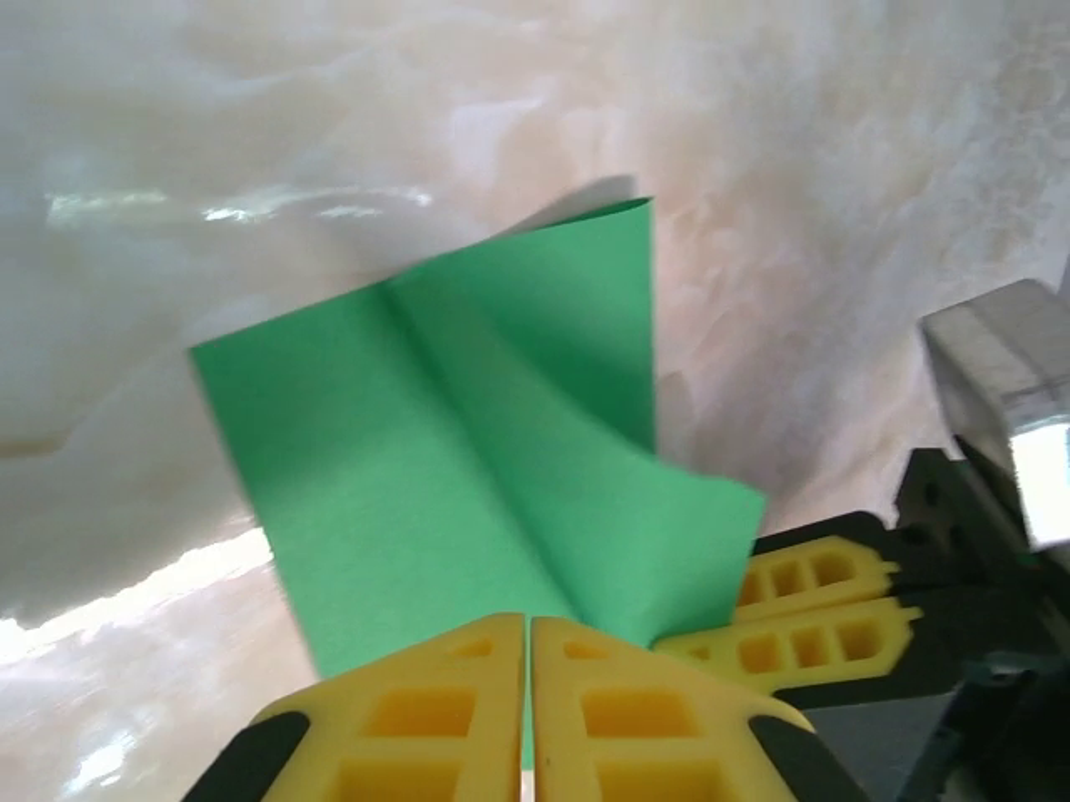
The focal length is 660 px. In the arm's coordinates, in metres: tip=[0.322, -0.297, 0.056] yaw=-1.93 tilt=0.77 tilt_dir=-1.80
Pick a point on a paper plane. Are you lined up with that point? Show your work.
Paper plane: pixel (468, 451)
Spot straight below the gripper: (377, 535)
Gap right in the image ≈ 0.020 m
Gap up in the image ≈ 0.011 m
Image right, in the arm's axes = (cos(yaw), sin(yaw)) = (cos(-1.93), sin(-1.93)) = (-0.352, -0.936)
Image up, in the arm's axes = (-sin(yaw), cos(yaw)) = (0.936, -0.352)
Move = gap right * image right + gap up * image up = 0.020 * (-0.352, -0.936) + 0.011 * (0.936, -0.352) = (0.003, -0.023) m
Target = tip + move = (0.322, -0.297) + (0.003, -0.023) = (0.325, -0.320) m
Length of the move = sqrt(0.003^2 + (-0.023)^2) = 0.023 m
Lined up (within 0.02 m)? 0.023 >= 0.02, so no
